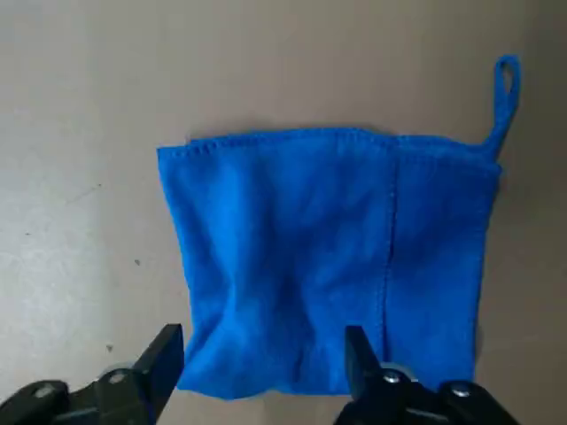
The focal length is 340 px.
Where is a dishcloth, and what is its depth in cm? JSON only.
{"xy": [328, 257], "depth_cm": 18.5}
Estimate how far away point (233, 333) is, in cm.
18.4
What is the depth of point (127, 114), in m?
0.17
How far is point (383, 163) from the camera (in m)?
0.18
